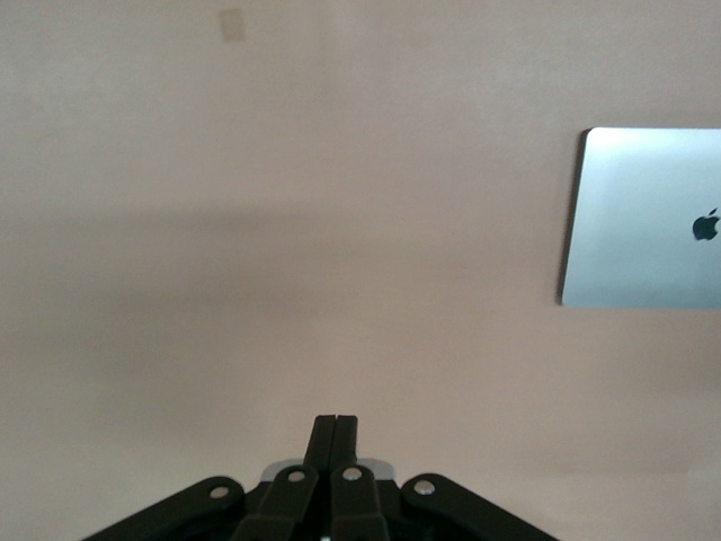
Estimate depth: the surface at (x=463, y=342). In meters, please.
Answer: 0.557 m
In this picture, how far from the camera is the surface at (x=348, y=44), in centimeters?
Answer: 45.1 cm
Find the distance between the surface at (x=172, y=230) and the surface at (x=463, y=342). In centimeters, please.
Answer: 38.1 cm
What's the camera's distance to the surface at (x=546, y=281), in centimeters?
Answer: 53.1 cm
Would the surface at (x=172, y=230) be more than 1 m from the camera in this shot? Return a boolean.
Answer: false
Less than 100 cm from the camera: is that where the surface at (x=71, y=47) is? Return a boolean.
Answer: true
